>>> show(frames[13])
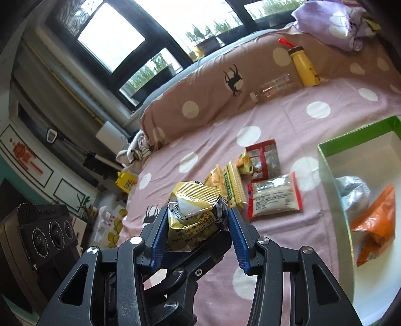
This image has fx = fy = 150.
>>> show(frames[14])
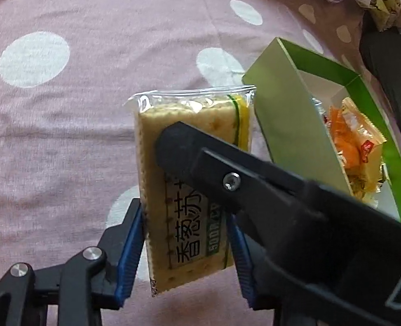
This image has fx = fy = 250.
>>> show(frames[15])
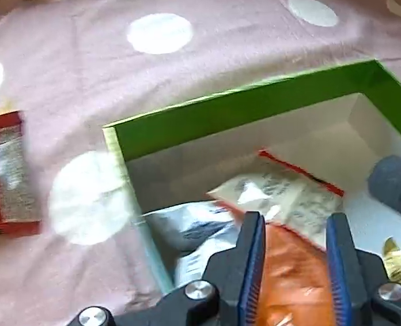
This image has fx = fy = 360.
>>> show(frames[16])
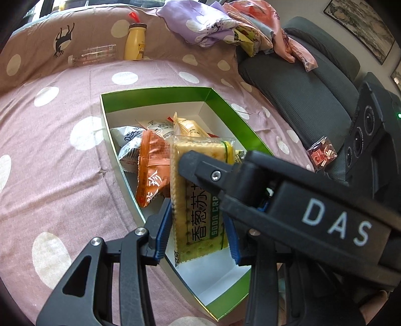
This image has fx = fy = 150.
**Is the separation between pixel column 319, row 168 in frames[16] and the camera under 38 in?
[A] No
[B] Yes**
B

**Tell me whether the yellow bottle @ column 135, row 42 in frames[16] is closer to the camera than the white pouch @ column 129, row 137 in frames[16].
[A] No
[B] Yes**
A

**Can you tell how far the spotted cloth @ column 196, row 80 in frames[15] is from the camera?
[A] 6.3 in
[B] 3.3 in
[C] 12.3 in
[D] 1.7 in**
C

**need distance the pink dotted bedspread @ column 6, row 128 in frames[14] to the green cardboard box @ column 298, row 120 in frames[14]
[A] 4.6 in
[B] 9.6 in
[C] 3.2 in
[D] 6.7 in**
B

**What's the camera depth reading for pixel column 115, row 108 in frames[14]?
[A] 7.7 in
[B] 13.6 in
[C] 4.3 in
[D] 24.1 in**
A

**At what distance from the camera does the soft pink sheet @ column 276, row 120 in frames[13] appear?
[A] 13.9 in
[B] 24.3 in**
A

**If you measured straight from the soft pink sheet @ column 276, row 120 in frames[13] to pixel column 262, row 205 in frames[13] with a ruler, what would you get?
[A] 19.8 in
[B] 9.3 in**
B

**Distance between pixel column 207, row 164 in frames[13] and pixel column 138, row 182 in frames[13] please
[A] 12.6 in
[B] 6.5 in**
A

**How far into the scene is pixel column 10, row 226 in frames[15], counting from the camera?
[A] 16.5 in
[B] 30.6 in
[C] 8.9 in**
C

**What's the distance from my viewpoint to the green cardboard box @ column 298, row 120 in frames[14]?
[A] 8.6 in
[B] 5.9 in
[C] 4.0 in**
A

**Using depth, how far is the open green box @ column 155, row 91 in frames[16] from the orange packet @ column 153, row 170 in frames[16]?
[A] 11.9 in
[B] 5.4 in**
B

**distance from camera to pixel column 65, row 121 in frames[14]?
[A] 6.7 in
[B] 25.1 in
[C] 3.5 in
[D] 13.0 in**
A

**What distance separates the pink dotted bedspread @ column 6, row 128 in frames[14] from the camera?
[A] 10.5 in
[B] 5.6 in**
B

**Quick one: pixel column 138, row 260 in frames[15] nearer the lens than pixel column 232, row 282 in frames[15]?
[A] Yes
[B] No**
B

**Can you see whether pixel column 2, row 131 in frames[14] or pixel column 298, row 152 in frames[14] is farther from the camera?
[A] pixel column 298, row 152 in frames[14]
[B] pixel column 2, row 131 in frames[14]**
A

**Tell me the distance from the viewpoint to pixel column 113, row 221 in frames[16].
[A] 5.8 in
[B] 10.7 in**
A

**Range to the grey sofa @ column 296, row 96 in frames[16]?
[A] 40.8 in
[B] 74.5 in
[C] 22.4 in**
C

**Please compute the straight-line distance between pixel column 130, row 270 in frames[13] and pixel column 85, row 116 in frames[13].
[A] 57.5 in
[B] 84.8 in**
A

